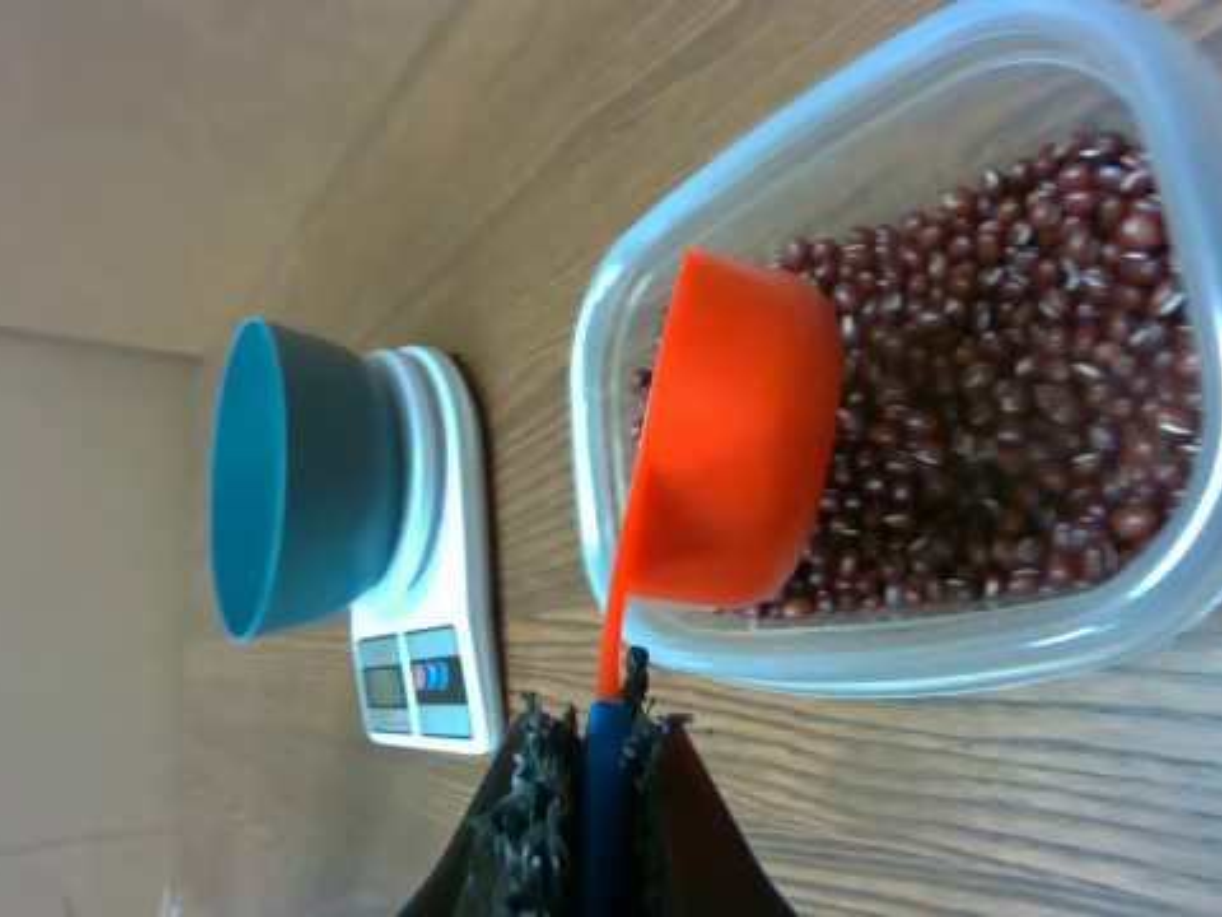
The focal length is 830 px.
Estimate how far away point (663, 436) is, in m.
0.127
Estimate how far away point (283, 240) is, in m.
0.804
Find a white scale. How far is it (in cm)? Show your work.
Position in the image: (418, 620)
Edge pixels: (401, 350), (434, 746)
Span in the image = sqrt((434 - 401)^2 + (746 - 350)^2) = 397 px
Actual span: about 20.6 cm
Distance = focal length * actual span / span in the image = 830 * 20.6 / 397 = 43.1 cm
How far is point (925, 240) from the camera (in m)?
0.190
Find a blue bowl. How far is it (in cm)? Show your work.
Position in the image: (306, 429)
Edge pixels: (308, 334), (308, 620)
Span in the image = 620 - 334 = 286 px
Actual span: about 13.8 cm
Distance = focal length * actual span / span in the image = 830 * 13.8 / 286 = 40.0 cm
